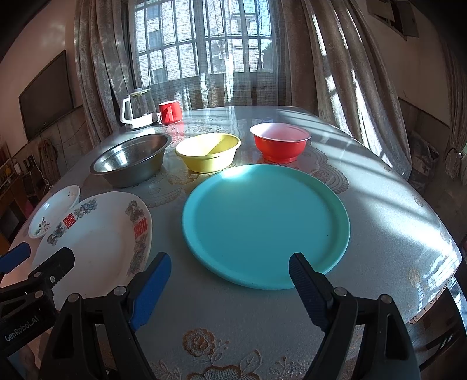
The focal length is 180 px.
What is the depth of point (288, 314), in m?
0.125
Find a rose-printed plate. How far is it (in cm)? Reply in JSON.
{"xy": [107, 230], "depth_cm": 19.8}
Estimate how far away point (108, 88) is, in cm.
76.4
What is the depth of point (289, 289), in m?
0.144
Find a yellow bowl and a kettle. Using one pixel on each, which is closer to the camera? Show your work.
Yellow bowl: at (201, 160), depth ≈ 27.2 cm
Kettle: at (140, 102), depth ≈ 60.9 cm
Comparison: 27.2 < 60.9
Answer: yellow bowl
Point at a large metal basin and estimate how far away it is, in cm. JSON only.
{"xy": [128, 167], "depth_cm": 24.0}
